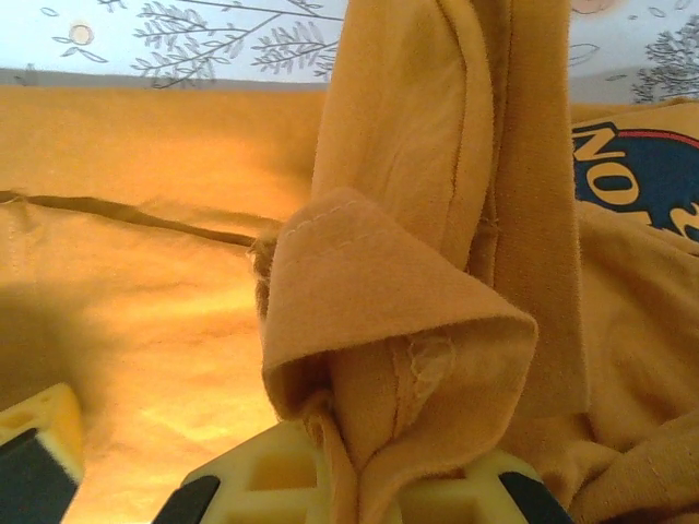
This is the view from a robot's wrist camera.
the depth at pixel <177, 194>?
That's 7.4 inches.
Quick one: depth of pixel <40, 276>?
7.2 inches, roughly.
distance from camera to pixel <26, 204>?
I'd estimate 7.1 inches.
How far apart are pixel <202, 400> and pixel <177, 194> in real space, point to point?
It comes to 3.7 inches.
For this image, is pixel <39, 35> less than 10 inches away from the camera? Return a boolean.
true
